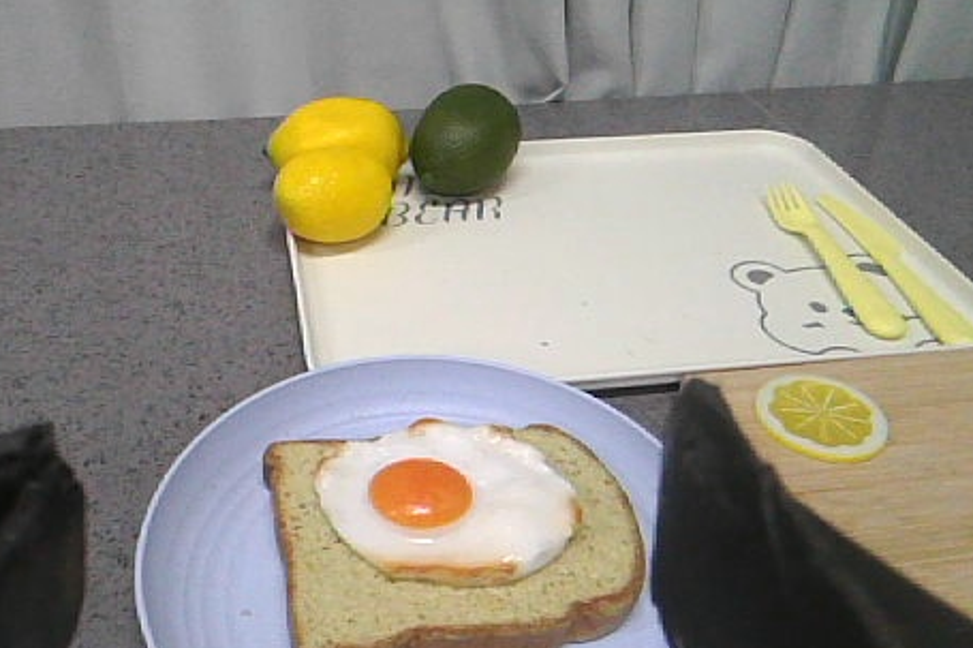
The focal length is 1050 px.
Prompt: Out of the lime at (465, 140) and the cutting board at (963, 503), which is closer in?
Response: The cutting board.

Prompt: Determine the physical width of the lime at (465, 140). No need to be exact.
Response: 7 cm.

